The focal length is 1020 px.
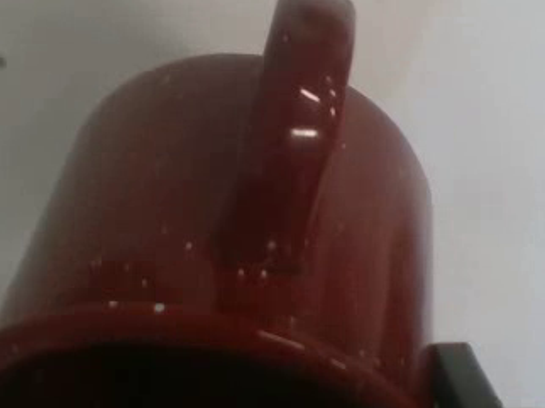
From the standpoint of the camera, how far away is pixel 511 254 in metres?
0.314

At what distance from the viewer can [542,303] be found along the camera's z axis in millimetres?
317

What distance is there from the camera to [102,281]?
141 mm

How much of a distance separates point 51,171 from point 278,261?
192 millimetres

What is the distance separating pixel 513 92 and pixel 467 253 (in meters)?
0.050

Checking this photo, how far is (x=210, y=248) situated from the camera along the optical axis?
144mm

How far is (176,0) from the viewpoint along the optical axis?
30.4 centimetres

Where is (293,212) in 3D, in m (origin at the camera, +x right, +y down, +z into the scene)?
(0.003, 0.001, 0.141)

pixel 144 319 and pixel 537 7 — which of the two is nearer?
pixel 144 319

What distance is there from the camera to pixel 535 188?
308 mm

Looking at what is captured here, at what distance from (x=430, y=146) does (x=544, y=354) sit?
75mm

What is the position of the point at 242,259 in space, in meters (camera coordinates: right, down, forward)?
(-0.004, 0.008, 0.143)

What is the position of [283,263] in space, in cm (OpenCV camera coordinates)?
(0.2, 0.8, 14.4)

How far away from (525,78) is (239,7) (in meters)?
0.085

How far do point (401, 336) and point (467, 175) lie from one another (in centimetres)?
15.9

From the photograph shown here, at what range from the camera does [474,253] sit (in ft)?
1.034

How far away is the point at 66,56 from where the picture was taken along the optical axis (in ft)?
1.021

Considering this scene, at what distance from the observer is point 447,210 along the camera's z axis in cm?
31.2

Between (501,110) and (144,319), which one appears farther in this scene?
(501,110)

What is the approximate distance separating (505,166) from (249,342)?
0.191 meters
